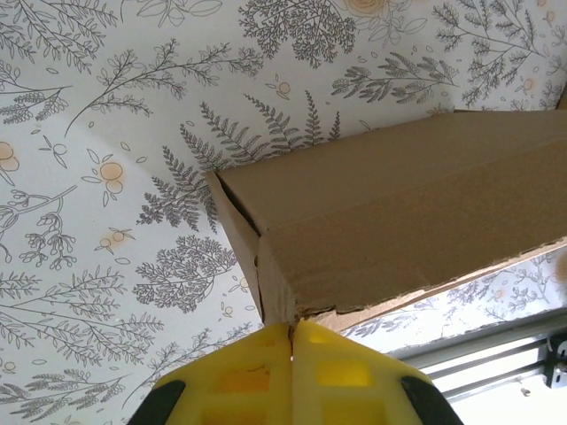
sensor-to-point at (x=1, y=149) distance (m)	0.20
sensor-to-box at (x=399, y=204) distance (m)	0.12
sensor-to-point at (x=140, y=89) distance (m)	0.21
